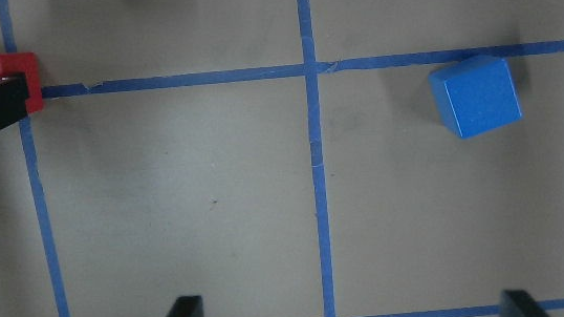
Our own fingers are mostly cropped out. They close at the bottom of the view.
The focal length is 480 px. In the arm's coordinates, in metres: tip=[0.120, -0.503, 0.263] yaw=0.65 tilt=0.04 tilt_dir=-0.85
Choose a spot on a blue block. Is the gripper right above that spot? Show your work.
Blue block: pixel (474, 90)
Where the gripper would land: (326, 153)
Gap right in the image ~ 0.109 m
Gap up in the image ~ 0.056 m
Image right, in the arm's axes = (cos(yaw), sin(yaw)) = (cos(0.65), sin(0.65)) = (0.796, 0.605)
Image up, in the arm's axes = (-sin(yaw), cos(yaw)) = (-0.605, 0.796)
Move = gap right * image right + gap up * image up = 0.109 * (0.796, 0.605) + 0.056 * (-0.605, 0.796) = (0.053, 0.111) m
Goal = tip + move = (0.120, -0.503) + (0.053, 0.111) = (0.173, -0.392) m
Length of the move = sqrt(0.053**2 + 0.111**2) = 0.123 m
Lined up (within 0.02 m)? 0.123 >= 0.02, so no
